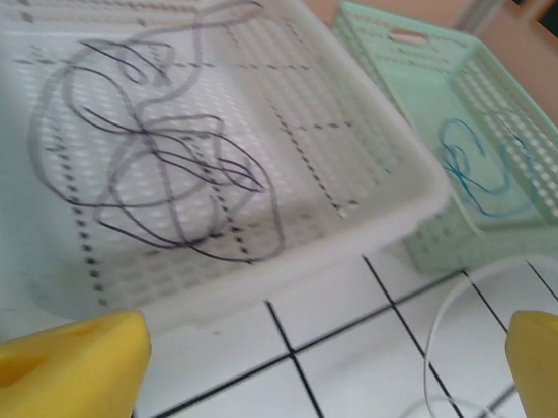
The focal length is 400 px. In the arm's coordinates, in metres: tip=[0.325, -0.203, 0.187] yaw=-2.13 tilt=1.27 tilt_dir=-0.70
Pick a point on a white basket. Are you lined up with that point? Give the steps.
White basket: at (298, 173)
Where the gripper would land if lowered vertically: below the image
Offset right in the image ≈ 0.044 m
Offset up in the image ≈ 0.223 m
Image right, in the arm's axes = (cos(yaw), sin(yaw)) = (cos(-2.13), sin(-2.13)) = (-0.531, -0.848)
Image up, in the arm's axes = (-sin(yaw), cos(yaw)) = (0.848, -0.531)
Move = offset right × image right + offset up × image up = 0.044 × (-0.531, -0.848) + 0.223 × (0.848, -0.531) = (0.166, -0.156) m
Target = tip + move = (0.325, -0.203) + (0.166, -0.156) = (0.491, -0.359) m
Length of the move = √(0.166² + (-0.156)²) = 0.228 m
Lined up (within 0.02 m)? 0.228 ≥ 0.02, so no
